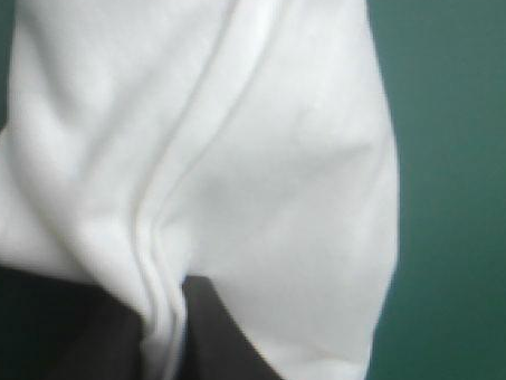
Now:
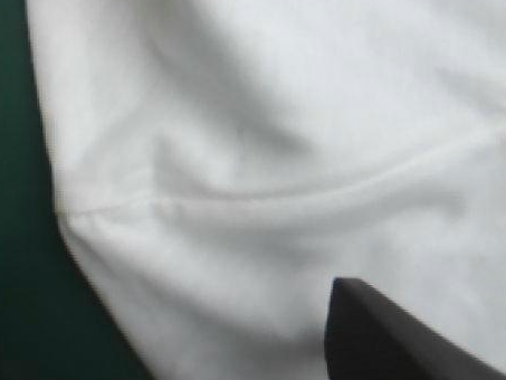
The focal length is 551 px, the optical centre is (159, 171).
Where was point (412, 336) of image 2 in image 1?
on the gripper
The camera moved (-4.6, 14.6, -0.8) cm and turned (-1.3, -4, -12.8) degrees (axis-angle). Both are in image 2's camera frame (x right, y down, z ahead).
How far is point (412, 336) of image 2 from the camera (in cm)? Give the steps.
Match in image 1: it moves with the camera, so can't triangulate
Depth ≈ 9.1 cm
